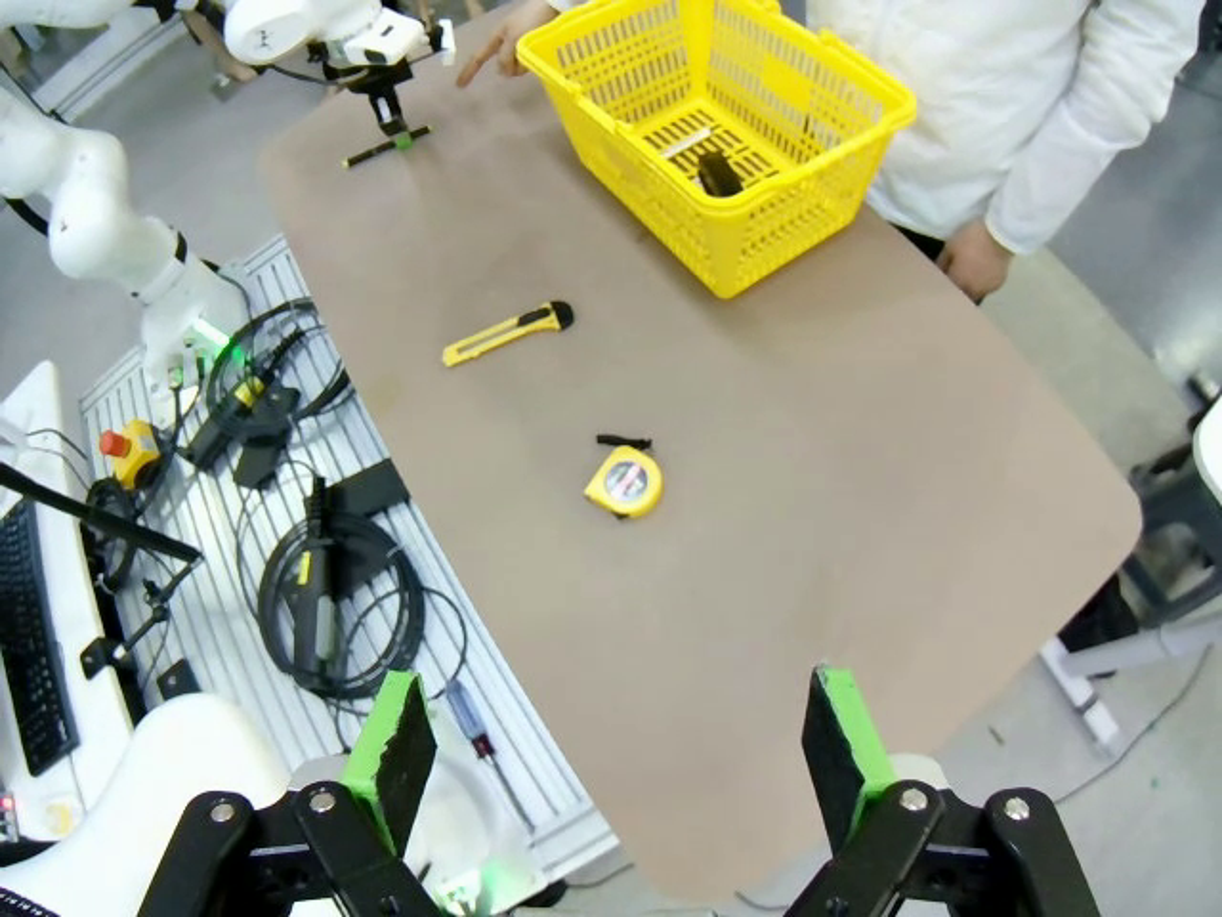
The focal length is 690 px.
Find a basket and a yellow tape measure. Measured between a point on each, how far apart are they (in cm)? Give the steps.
Basket: pixel (659, 85), depth ≈ 75.7 cm
Yellow tape measure: pixel (625, 486), depth ≈ 61.7 cm
Difference across the image ≈ 48.9 cm
Depth difference = 75.7 − 61.7 = 14.0 cm
Straight-line distance = √(difference across the image² + depth difference²) = √(48.9² + 14.0²) = 50.9 cm
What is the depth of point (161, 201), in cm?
234.6
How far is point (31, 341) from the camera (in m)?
2.174
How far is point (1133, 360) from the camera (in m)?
1.573
